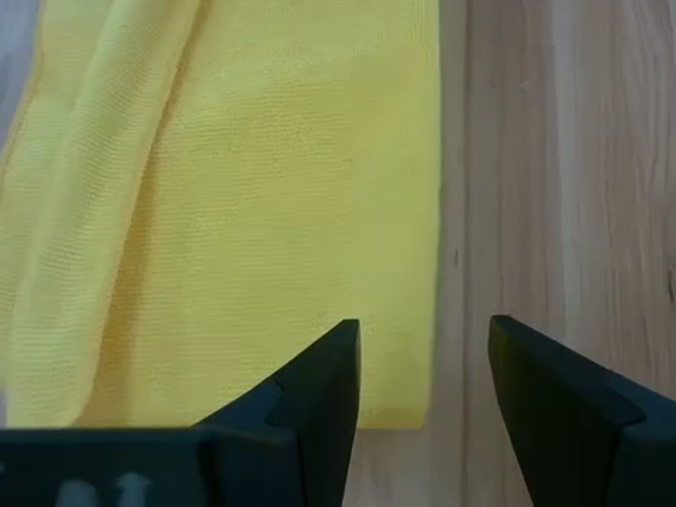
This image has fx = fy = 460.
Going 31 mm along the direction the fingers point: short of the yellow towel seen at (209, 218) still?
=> yes
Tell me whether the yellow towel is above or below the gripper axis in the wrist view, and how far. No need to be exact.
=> up 9 mm
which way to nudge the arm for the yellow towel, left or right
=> left
